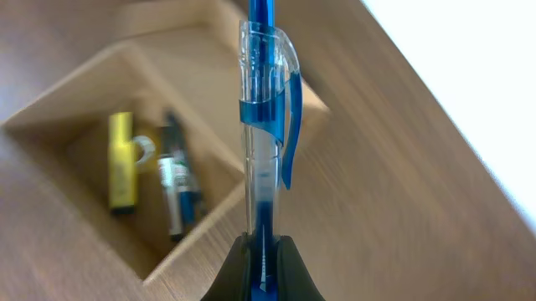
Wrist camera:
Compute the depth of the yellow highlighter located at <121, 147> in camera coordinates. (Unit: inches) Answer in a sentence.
In camera coordinates, the yellow highlighter located at <121, 147> has a depth of 12.4 inches.
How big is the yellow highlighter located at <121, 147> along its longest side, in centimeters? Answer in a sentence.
A ruler laid along the yellow highlighter located at <121, 147> would read about 11.8 centimeters.
